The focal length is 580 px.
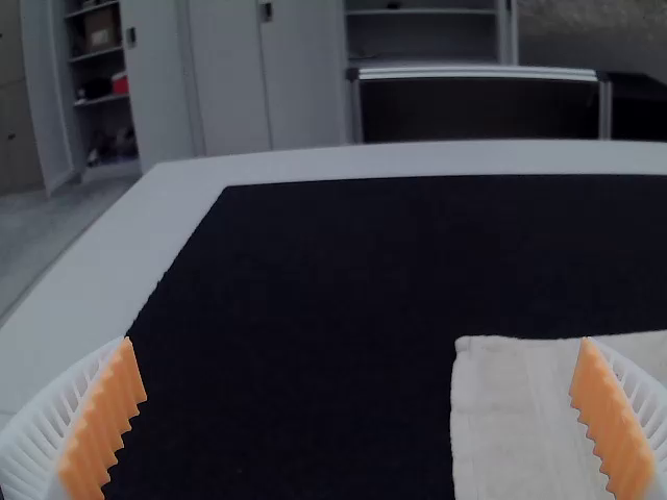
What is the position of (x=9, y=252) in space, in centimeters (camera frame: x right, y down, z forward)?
(-198.3, -4.3, 263.2)

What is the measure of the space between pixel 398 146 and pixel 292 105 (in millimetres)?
2499

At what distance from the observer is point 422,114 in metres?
1.599

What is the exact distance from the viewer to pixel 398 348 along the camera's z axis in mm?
473

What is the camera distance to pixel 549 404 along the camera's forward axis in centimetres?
39.0

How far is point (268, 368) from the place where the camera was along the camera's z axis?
46.0cm

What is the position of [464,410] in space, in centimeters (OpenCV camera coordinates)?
(7.2, 10.8, 39.5)

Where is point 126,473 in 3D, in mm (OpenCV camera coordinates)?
(-168, 151, 348)

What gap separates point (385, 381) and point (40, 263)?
8.648 feet

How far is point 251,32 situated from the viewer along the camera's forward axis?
320.2cm

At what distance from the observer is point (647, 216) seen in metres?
0.694

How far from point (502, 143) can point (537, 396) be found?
0.740 meters

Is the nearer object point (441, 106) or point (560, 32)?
point (441, 106)

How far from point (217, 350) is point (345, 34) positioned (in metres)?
2.996

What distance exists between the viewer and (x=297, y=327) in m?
0.511

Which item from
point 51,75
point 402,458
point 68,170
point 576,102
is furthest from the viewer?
point 68,170

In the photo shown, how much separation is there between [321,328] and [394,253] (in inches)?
6.34

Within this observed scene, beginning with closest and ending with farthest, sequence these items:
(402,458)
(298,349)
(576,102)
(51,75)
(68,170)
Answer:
1. (402,458)
2. (298,349)
3. (576,102)
4. (51,75)
5. (68,170)

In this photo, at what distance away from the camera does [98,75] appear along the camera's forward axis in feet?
11.751

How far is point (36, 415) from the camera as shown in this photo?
0.288 feet

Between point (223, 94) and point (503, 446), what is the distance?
3403 mm
